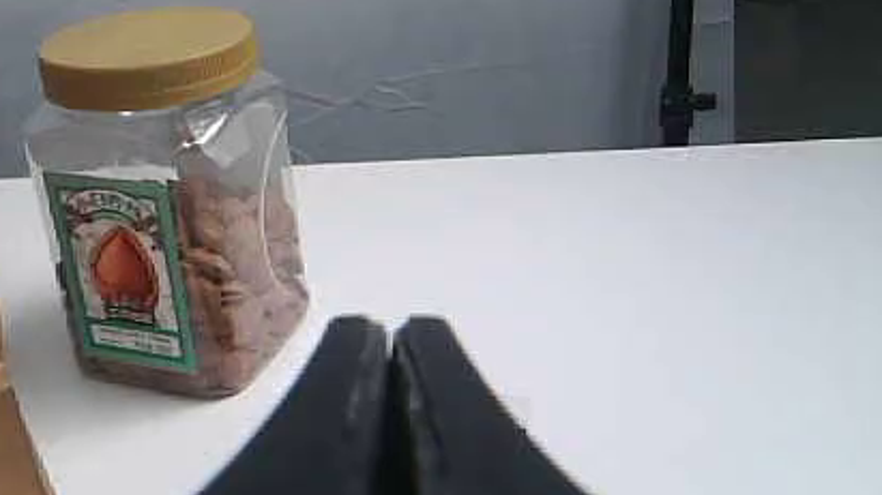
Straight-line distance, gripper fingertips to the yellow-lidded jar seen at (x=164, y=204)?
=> ~35.9 cm
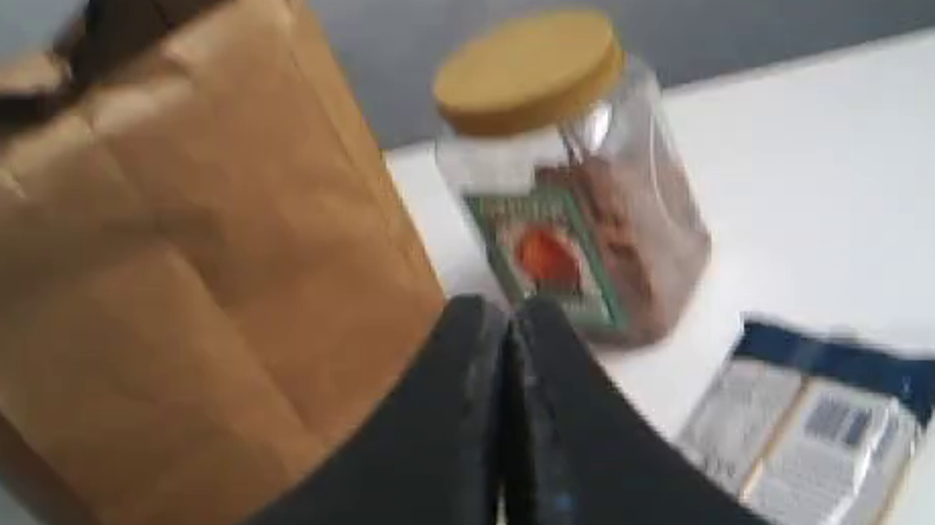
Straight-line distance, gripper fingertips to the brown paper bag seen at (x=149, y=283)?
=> ~24.0 cm
